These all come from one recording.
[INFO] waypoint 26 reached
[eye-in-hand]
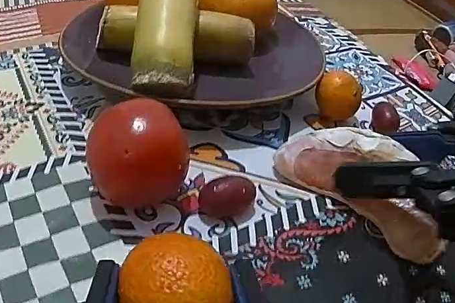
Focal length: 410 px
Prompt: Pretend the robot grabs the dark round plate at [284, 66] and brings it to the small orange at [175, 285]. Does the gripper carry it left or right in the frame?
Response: Left

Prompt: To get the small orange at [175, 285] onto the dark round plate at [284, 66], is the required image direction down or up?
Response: Up

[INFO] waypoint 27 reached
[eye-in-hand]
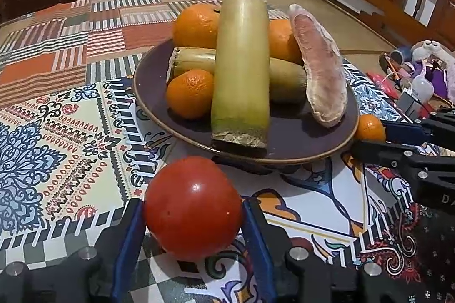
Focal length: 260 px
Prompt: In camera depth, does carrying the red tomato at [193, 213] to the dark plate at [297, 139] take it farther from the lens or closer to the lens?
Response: Farther

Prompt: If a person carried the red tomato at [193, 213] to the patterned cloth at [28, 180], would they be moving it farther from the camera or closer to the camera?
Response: Farther

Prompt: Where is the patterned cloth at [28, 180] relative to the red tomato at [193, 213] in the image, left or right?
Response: Left

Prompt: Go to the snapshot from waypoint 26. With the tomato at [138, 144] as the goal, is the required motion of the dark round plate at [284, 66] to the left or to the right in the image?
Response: Left

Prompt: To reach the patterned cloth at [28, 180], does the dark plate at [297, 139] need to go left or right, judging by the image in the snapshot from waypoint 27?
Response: Left

